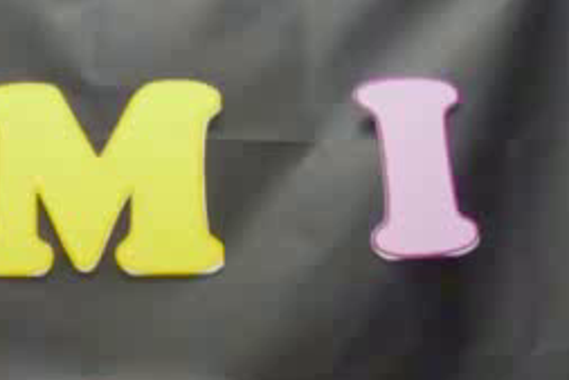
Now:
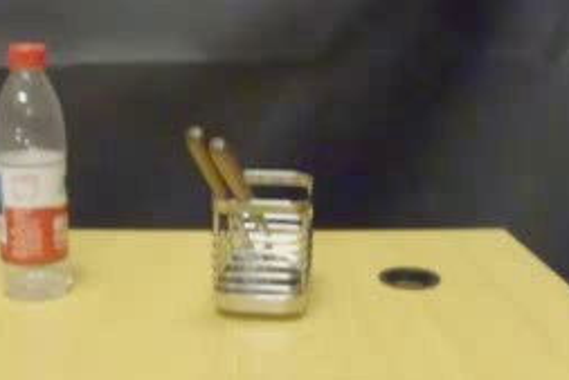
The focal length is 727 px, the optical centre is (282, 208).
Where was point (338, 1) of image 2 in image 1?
[342, 325]
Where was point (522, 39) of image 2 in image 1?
[502, 337]
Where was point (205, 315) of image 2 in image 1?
out of view
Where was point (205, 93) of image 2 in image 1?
out of view
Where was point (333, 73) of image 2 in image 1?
out of view
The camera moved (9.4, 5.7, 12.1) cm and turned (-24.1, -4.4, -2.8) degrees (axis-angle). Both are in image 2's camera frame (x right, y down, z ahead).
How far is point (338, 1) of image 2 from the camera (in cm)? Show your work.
Match in image 1: (342, 325)
Lens distortion: too large to triangulate
Depth by eye ≈ 89.2 cm
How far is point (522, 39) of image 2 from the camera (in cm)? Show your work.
Match in image 1: (502, 337)
Lens distortion: too large to triangulate
Depth by eye ≈ 91.1 cm
